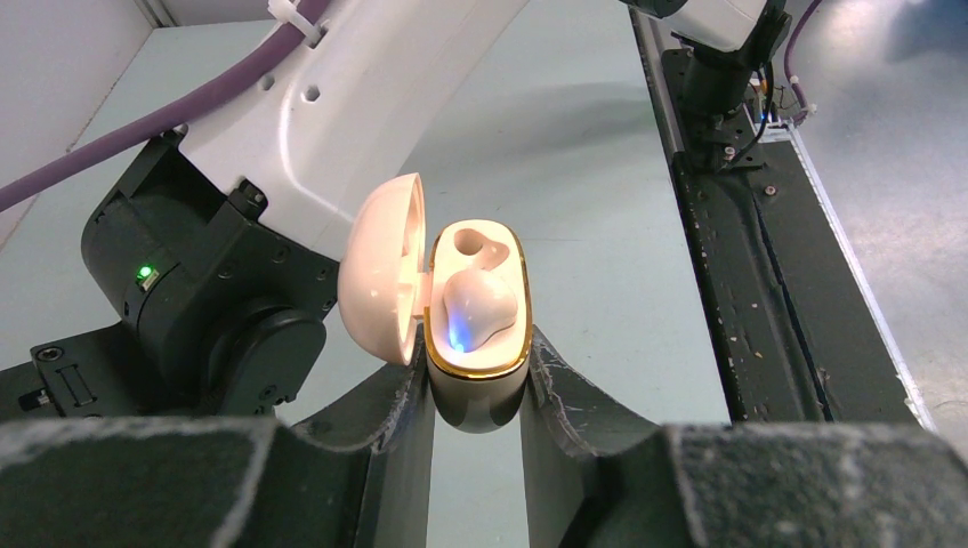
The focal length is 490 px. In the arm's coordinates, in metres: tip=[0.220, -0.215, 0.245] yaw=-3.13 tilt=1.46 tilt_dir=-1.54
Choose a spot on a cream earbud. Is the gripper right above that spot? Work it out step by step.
Cream earbud: at (478, 296)
Spot straight below the gripper: (482, 337)
Offset right in the image: about 0.005 m
Offset up in the image: about -0.015 m, after correcting for the viewing angle (in raw pixels, the point is above the landing spot)
Image right, in the arm's axes = (cos(yaw), sin(yaw)) = (cos(-3.13), sin(-3.13)) = (-1.000, -0.012)
Image up, in the arm's axes = (-sin(yaw), cos(yaw)) = (0.012, -1.000)
Move = offset right * image right + offset up * image up = 0.005 * (-1.000, -0.012) + (-0.015) * (0.012, -1.000) = (-0.005, 0.015) m
New position = tip + move = (0.220, -0.215) + (-0.005, 0.015) = (0.215, -0.200) m
Length of the move = sqrt((-0.005)^2 + 0.015^2) = 0.016 m
Lined up (within 0.02 m)? 0.016 < 0.02, so yes
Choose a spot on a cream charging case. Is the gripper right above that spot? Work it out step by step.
Cream charging case: at (392, 293)
Spot straight below the gripper: (482, 337)
Offset right in the image: about -0.010 m
Offset up in the image: about -0.019 m, after correcting for the viewing angle (in raw pixels, the point is above the landing spot)
Image right, in the arm's axes = (cos(yaw), sin(yaw)) = (cos(-3.13), sin(-3.13)) = (-1.000, -0.012)
Image up, in the arm's axes = (-sin(yaw), cos(yaw)) = (0.012, -1.000)
Move = offset right * image right + offset up * image up = -0.010 * (-1.000, -0.012) + (-0.019) * (0.012, -1.000) = (0.010, 0.019) m
New position = tip + move = (0.220, -0.215) + (0.010, 0.019) = (0.230, -0.196) m
Length of the move = sqrt(0.010^2 + 0.019^2) = 0.021 m
Lined up (within 0.02 m)? 0.021 >= 0.02, so no
